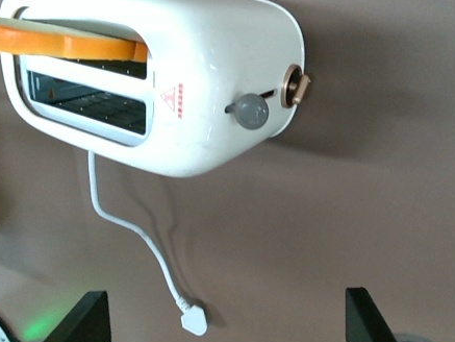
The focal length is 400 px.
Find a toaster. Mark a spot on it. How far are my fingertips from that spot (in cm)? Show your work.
Where the fingertips would meet: pixel (231, 288), depth ≈ 15.5 cm
Toaster: pixel (218, 87), depth ≈ 26.3 cm
Ahead = object depth − fingertip depth = 26.3 − 15.5 = 10.8 cm
Right of the fingertips ≈ -1.5 cm
Down from the fingertips ≈ -9.4 cm
Distance = √(ahead² + right² + down²) = √(10.8² + (-1.5)² + (-9.4)²) = 14.4 cm
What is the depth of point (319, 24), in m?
0.38
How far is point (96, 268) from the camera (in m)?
0.64
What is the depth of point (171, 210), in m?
0.53
